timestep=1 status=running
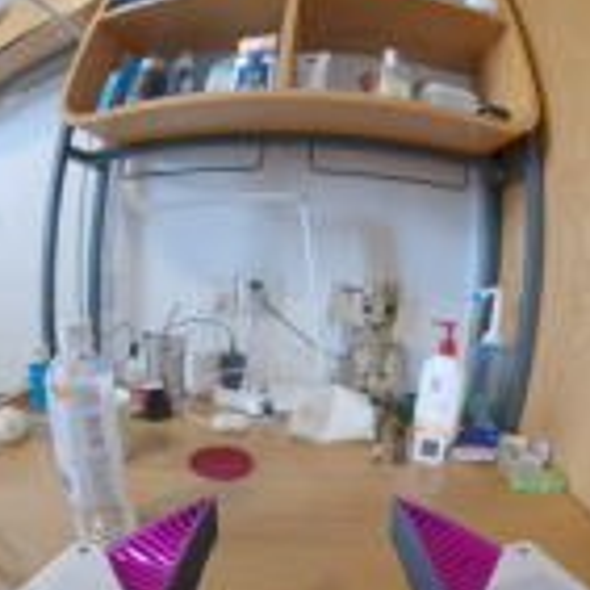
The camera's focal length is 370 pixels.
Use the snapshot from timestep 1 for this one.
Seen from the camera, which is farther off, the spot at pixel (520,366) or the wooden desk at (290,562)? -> The spot at pixel (520,366).
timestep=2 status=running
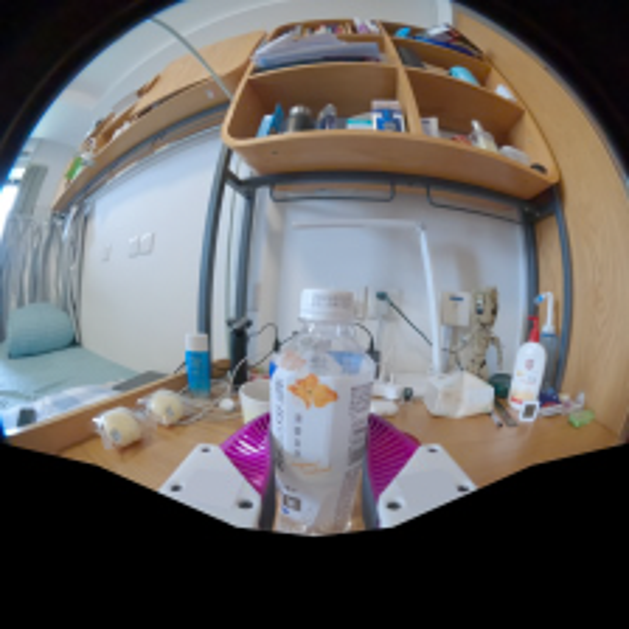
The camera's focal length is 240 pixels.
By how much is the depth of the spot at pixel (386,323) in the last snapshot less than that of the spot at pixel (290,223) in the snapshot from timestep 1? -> 12.6 centimetres.
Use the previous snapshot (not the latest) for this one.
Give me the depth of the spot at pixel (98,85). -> Roughly 57.9 centimetres.
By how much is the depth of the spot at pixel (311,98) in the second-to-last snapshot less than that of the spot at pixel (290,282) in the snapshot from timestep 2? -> 19.1 centimetres.
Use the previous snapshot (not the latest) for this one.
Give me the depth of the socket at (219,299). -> Roughly 75.2 centimetres.
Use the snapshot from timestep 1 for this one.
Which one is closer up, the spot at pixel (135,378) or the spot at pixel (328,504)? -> The spot at pixel (328,504).
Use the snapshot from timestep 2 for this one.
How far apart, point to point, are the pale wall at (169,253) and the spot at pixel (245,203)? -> Roughly 36.0 centimetres.
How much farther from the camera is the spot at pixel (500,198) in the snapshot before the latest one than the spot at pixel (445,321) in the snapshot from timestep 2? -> 11.5 centimetres.
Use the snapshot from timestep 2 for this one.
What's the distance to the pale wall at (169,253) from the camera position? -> Roughly 75.4 centimetres.
